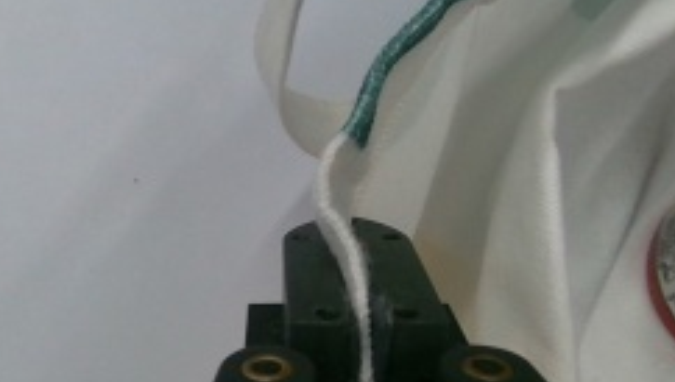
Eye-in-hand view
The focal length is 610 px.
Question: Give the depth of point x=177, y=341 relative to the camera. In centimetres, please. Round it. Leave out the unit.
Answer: 19

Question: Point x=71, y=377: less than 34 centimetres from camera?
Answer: yes

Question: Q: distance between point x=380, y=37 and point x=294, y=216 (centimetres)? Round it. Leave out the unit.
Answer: 8

